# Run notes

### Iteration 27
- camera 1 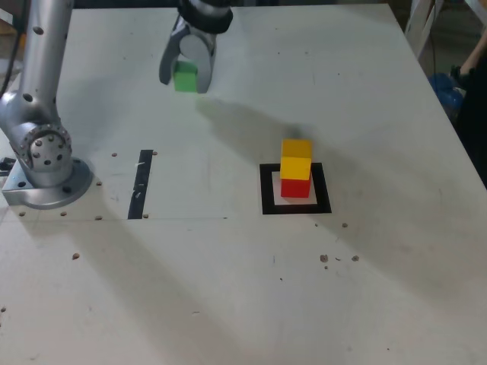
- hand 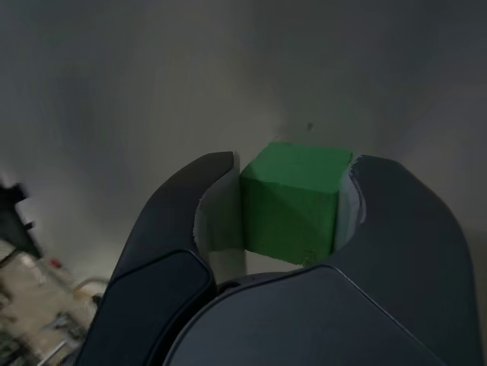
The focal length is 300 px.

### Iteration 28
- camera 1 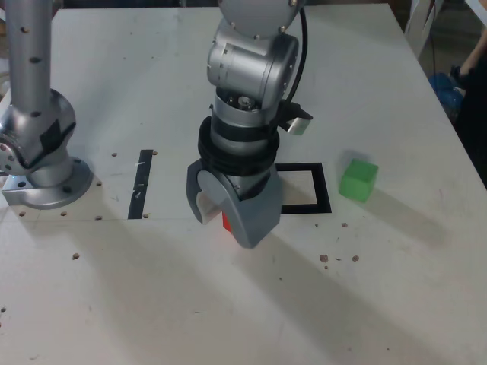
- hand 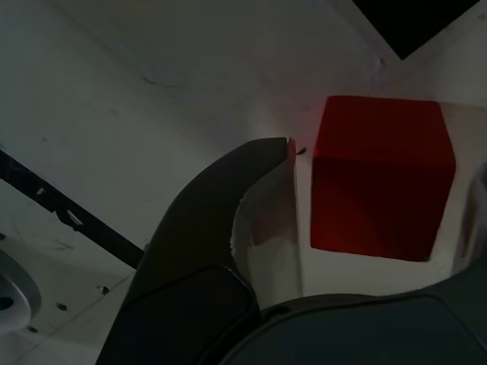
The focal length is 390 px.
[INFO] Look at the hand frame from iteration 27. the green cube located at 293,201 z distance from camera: 10 cm
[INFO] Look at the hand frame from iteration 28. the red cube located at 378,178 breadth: 4 cm
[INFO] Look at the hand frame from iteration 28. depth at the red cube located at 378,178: 11 cm
